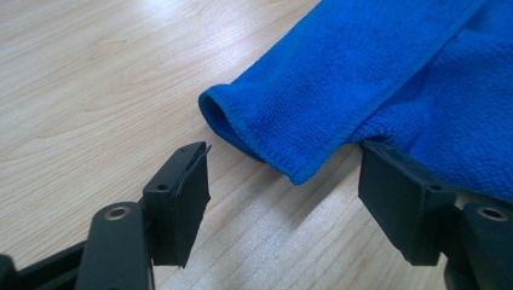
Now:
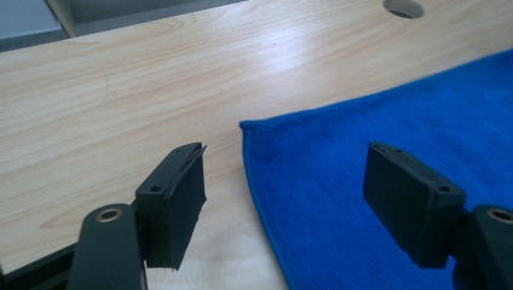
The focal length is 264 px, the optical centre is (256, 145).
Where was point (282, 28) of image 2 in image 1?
out of view
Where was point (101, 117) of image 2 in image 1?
out of view
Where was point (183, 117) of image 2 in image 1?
[34, 50]
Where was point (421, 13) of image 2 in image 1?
out of view
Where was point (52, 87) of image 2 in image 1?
out of view
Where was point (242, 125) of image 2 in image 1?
moved
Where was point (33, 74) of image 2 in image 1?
out of view
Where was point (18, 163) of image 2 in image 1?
out of view
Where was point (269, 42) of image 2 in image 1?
out of view
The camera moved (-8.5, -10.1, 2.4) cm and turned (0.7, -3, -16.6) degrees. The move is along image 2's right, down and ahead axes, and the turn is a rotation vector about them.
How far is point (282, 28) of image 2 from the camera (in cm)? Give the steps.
Match in image 1: out of view, so can't triangulate
Estimated depth ≈ 27.4 cm
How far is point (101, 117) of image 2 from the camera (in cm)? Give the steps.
Match in image 1: out of view, so can't triangulate
Estimated depth ≈ 19.5 cm
